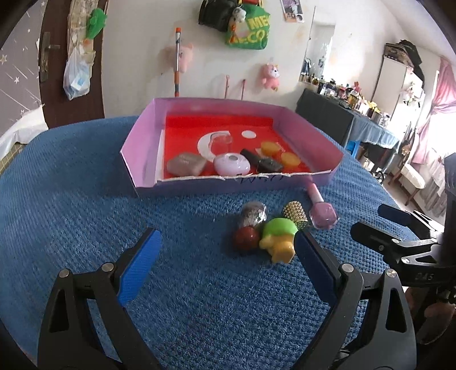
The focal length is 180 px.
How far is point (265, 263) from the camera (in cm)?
16.3
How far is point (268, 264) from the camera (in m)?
0.16
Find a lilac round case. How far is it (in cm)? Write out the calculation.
Pixel: (228, 163)
Edge pixels: (214, 165), (249, 163)
Size in pixels = √((249 - 214)² + (165 - 163)²) = 35 px
True size ≈ 5.1 cm
Depth = focal length × true size / size in pixels = 180 × 5.1 / 35 = 26.2 cm
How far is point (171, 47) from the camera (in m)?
0.99
